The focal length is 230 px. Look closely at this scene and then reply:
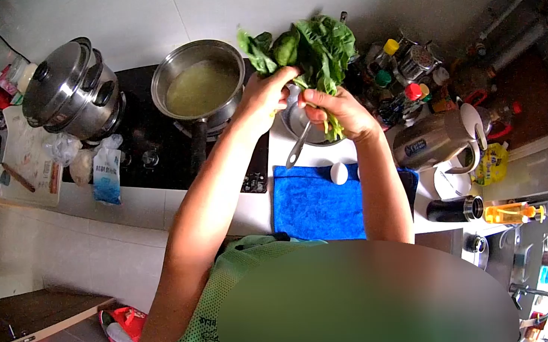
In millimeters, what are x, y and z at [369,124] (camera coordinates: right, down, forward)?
(139, -69, 311)

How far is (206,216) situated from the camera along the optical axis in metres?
0.28

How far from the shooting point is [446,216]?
0.59 m

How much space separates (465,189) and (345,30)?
71.6cm

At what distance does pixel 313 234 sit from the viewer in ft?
1.84

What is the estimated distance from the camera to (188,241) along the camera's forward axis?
26.5 cm

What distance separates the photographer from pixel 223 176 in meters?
0.29

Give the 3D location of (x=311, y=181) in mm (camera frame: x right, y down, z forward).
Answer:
(94, 26, 580)

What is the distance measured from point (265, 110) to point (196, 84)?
1.025 feet

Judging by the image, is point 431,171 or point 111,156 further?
point 431,171

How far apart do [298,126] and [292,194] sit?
18.3 cm

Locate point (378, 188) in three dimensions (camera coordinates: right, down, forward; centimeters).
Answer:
(16.0, 2.6, 32.7)

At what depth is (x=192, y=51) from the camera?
1.738 feet

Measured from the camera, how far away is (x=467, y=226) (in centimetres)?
59.6

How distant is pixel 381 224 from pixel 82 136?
0.81 metres

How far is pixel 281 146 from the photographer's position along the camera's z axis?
60.3 centimetres

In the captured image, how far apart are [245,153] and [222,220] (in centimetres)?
9.8

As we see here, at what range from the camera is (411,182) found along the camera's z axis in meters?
0.58

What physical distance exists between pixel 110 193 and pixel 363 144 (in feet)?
2.07
